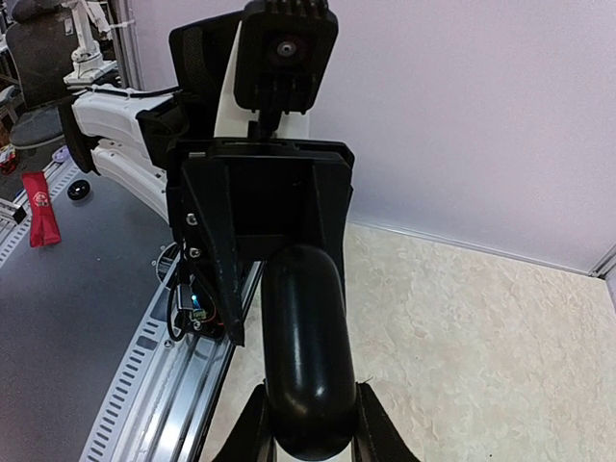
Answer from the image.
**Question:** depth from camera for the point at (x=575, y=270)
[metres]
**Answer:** ~0.569 m

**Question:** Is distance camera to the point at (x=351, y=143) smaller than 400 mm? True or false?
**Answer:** False

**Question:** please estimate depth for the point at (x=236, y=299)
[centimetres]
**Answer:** ~11.2 cm

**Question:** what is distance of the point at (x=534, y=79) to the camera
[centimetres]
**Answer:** ~34.8 cm

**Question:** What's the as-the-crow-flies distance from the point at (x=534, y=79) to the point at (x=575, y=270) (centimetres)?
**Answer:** ~47.1 cm

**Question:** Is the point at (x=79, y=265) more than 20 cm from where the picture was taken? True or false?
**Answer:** True

